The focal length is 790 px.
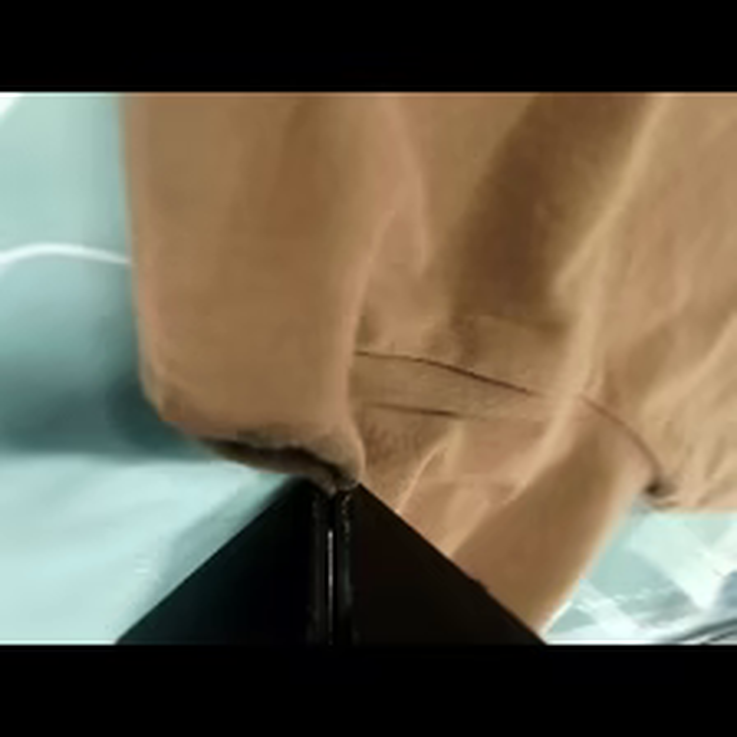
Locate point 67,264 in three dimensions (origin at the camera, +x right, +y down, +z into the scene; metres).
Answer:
(-0.042, -0.018, 0.121)

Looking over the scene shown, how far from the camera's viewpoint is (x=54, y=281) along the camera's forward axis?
0.400 ft

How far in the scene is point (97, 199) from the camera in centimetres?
11.7

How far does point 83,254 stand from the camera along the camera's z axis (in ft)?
0.399

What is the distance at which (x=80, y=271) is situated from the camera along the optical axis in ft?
0.403

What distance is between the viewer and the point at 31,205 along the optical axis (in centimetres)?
11.3

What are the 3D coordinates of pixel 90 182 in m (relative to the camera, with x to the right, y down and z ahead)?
(-0.037, -0.029, 0.115)

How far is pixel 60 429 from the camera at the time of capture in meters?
0.139

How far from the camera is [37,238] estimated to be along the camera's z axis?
11.6 cm

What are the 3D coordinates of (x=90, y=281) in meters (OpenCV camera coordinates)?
(-0.040, -0.016, 0.125)

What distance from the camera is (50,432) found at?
0.139 metres

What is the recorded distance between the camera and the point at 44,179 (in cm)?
11.2
